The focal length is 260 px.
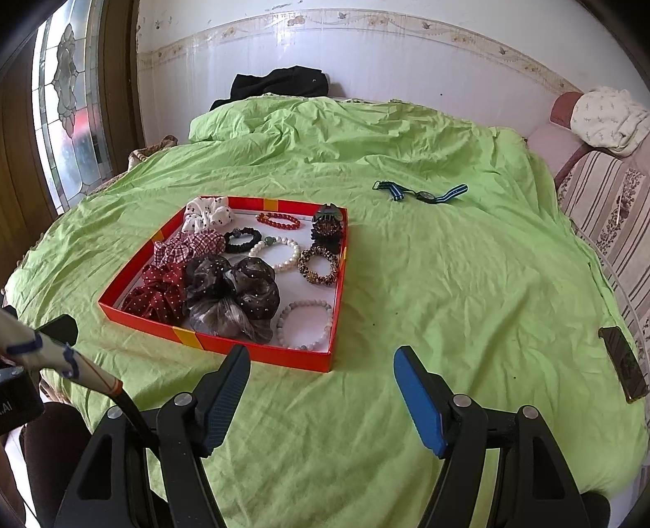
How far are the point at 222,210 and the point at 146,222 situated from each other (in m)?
0.182

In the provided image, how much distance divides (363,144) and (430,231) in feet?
1.029

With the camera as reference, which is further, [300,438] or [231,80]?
[231,80]

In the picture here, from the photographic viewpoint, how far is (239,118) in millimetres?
642

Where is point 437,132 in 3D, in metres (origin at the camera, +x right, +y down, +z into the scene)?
(0.294, -0.351, 0.554)

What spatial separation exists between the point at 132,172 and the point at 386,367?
2.606 ft

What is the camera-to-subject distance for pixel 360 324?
25.0cm

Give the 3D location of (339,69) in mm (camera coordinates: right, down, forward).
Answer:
(53, -721, 734)

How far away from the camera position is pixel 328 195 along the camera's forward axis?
47.4cm

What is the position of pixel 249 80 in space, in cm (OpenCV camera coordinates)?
(-26.3, -66.4, 70.5)

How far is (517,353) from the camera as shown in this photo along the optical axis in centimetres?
21.5

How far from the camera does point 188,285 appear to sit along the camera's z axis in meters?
0.226

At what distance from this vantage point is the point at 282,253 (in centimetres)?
32.1

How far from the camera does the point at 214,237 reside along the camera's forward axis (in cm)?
29.3

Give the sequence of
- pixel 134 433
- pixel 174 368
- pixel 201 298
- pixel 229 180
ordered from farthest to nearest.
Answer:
pixel 229 180 > pixel 201 298 > pixel 174 368 > pixel 134 433

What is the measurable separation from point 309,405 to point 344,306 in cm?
11.7

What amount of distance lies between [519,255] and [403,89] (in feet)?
2.367

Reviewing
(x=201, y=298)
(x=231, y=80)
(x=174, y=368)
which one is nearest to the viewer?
(x=174, y=368)

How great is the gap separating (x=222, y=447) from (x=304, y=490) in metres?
0.070

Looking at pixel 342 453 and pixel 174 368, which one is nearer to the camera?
pixel 342 453

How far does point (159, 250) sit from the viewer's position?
271mm

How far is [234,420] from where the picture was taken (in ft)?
0.527

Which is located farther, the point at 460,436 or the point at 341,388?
the point at 341,388
